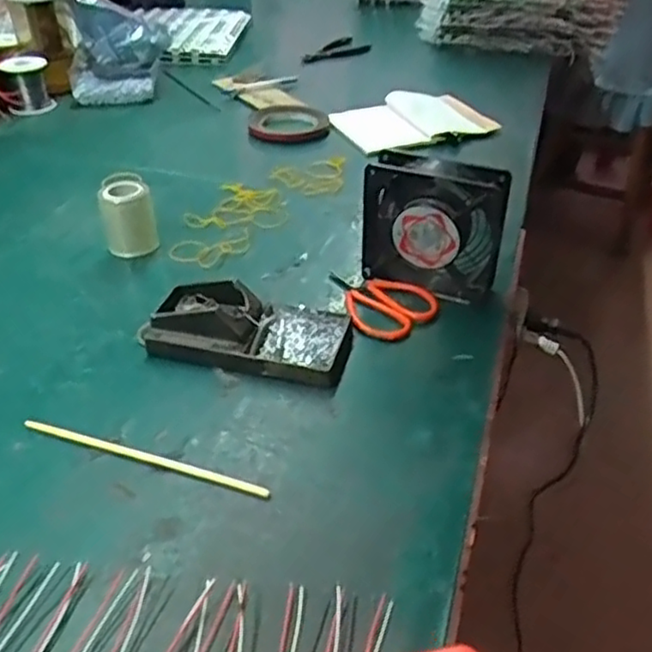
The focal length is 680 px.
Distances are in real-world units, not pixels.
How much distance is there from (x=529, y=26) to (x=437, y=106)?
0.446 metres

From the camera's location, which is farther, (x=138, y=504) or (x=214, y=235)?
(x=214, y=235)

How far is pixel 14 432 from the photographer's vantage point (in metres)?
0.499

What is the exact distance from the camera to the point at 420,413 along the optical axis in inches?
20.61

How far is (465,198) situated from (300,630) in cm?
38.7

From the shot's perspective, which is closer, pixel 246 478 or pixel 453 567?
pixel 453 567

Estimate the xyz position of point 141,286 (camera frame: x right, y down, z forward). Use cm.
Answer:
(-18.0, -3.8, 66.4)

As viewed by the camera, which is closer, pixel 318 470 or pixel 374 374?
pixel 318 470

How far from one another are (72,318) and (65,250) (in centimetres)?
12.2

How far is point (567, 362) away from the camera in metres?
0.689

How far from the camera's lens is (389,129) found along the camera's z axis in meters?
0.976

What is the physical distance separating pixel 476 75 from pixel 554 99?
3.856 feet

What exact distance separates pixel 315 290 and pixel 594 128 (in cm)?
192.9

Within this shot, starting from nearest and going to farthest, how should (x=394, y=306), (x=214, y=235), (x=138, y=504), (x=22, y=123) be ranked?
1. (x=138, y=504)
2. (x=394, y=306)
3. (x=214, y=235)
4. (x=22, y=123)

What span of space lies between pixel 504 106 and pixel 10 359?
86.1 cm

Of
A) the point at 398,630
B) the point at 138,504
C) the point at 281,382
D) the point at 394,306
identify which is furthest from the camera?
the point at 394,306

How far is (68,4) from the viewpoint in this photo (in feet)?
3.506

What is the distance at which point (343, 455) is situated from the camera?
48.6 centimetres

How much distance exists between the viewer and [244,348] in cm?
55.4

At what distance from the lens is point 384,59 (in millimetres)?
1365

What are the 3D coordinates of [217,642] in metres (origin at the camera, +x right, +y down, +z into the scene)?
(-0.060, 0.175, 0.375)

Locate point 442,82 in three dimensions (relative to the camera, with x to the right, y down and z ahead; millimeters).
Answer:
(213, -445, 1246)

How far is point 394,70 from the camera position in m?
1.342
